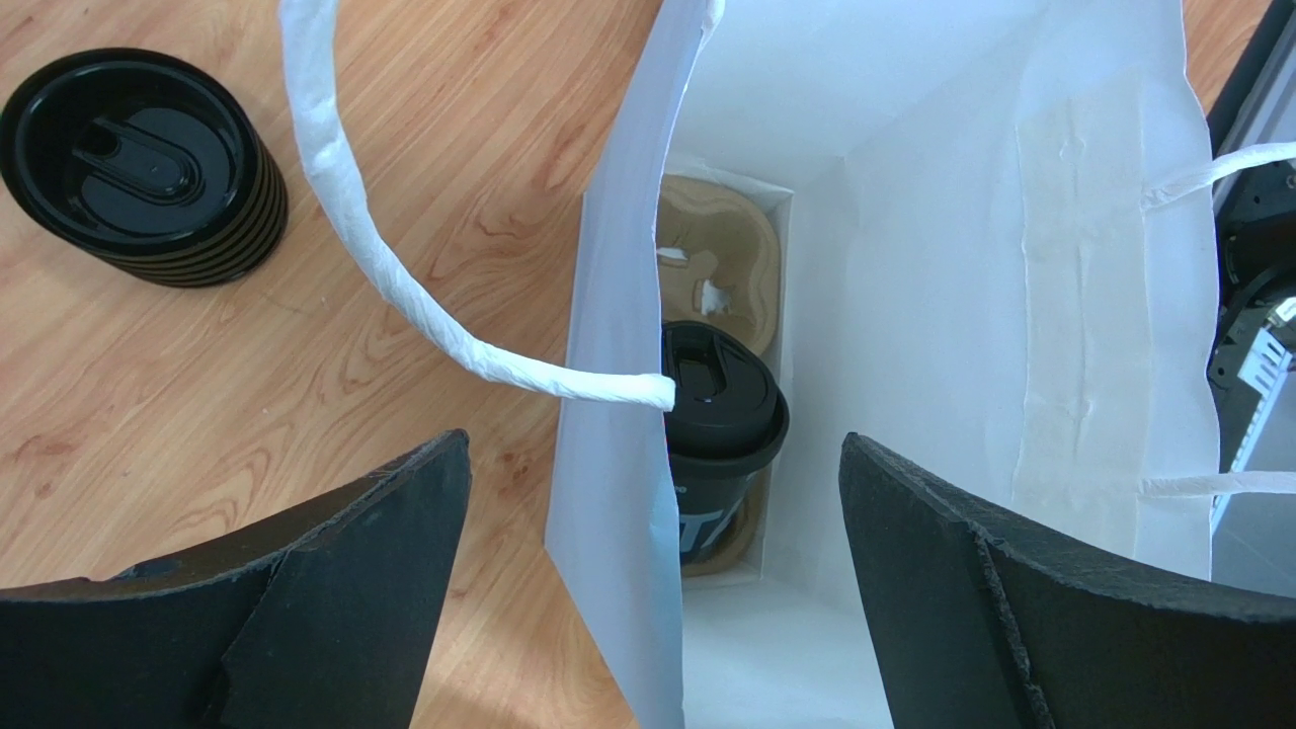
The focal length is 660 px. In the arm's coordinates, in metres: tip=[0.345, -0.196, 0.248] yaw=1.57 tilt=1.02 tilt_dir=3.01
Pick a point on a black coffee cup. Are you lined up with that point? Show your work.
Black coffee cup: pixel (137, 165)
Spot straight below the gripper: (570, 456)
Offset right in the picture ≈ -0.198 m
Offset up in the picture ≈ 0.123 m
Picture right, in the arm's axes = (cos(yaw), sin(yaw)) = (cos(1.57), sin(1.57)) = (0.001, 1.000)
Picture up, in the arm's axes = (-sin(yaw), cos(yaw)) = (-1.000, 0.001)
Move = offset right × picture right + offset up × picture up = -0.198 × (0.001, 1.000) + 0.123 × (-1.000, 0.001) = (-0.123, -0.198) m
Goal = tip + move = (0.345, -0.196) + (-0.123, -0.198) = (0.222, -0.394) m
Length of the move = √((-0.123)² + (-0.198)²) = 0.233 m
Lined up (within 0.02 m)? 0.233 ≥ 0.02, so no
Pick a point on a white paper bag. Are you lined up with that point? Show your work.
White paper bag: pixel (960, 140)
Spot straight below the gripper: (570, 456)
Offset right in the picture ≈ 0.124 m
Offset up in the picture ≈ 0.115 m
Picture right, in the arm's axes = (cos(yaw), sin(yaw)) = (cos(1.57), sin(1.57)) = (0.001, 1.000)
Picture up, in the arm's axes = (-sin(yaw), cos(yaw)) = (-1.000, 0.001)
Move = offset right × picture right + offset up × picture up = 0.124 × (0.001, 1.000) + 0.115 × (-1.000, 0.001) = (-0.115, 0.124) m
Goal = tip + move = (0.345, -0.196) + (-0.115, 0.124) = (0.230, -0.072) m
Length of the move = √((-0.115)² + 0.124²) = 0.169 m
Lined up (within 0.02 m)? 0.169 ≥ 0.02, so no
